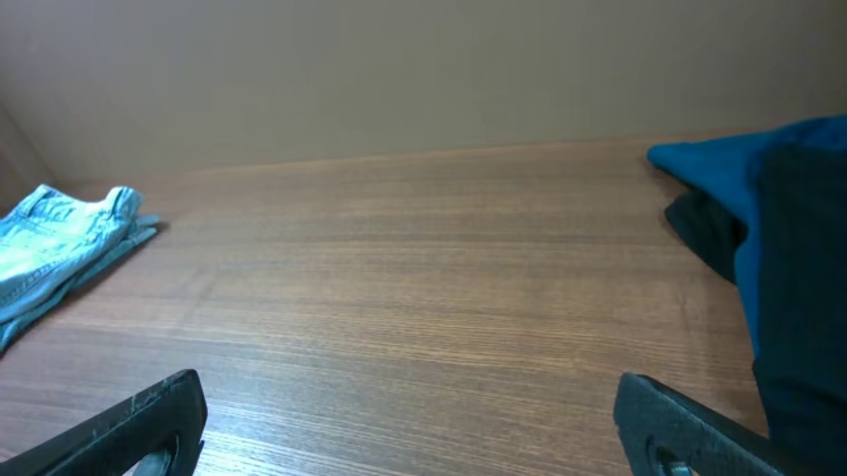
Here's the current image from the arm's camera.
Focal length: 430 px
[INFO] TCP approach distance the garment at (801, 265): 0.181 m
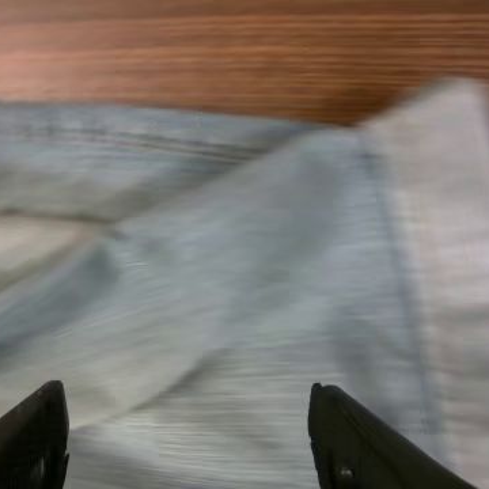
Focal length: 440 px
[INFO] TCP approach distance the denim at (216, 272): 0.101 m
